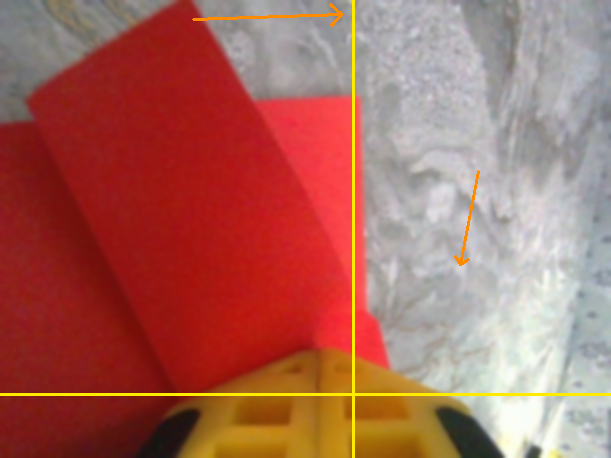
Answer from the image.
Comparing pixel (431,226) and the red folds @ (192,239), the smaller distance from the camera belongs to the red folds @ (192,239).
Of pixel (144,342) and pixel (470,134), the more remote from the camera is pixel (470,134).
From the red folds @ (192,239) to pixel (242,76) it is 31mm.
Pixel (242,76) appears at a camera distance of 68mm.
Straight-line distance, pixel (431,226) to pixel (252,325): 86mm.
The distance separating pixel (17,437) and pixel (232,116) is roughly 56mm.
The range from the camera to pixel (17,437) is 53mm.
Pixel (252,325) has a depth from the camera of 73mm.
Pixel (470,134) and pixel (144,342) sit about 136mm from each other.
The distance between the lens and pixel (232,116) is 60mm.
